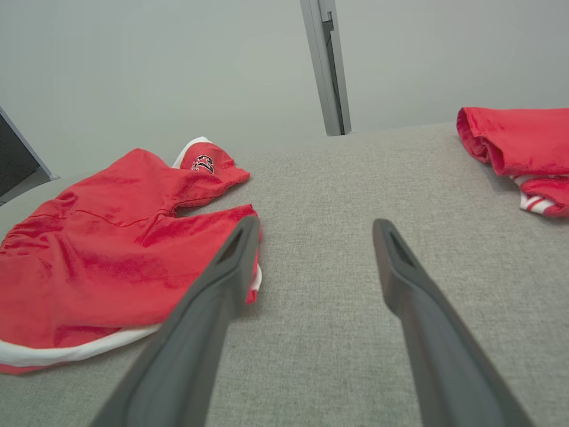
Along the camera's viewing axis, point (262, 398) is 16.1 cm out.
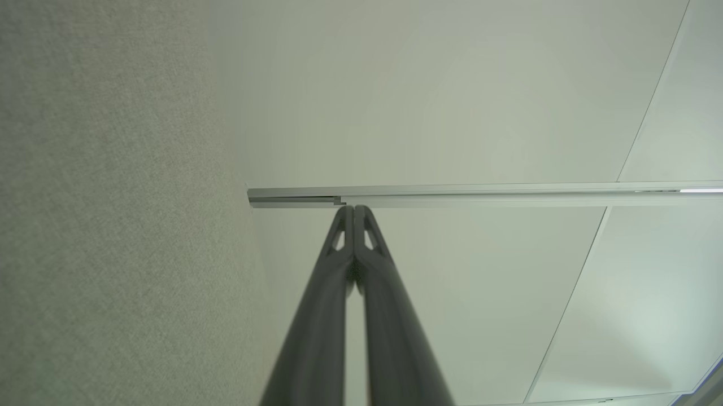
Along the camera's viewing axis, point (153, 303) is 20.0 cm out.
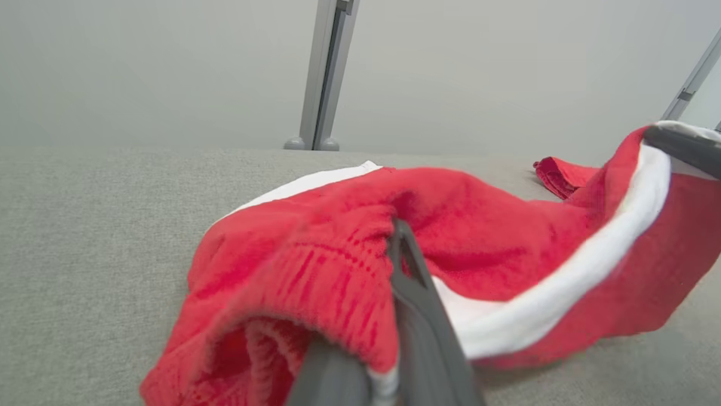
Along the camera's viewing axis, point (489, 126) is 85.8 cm out.
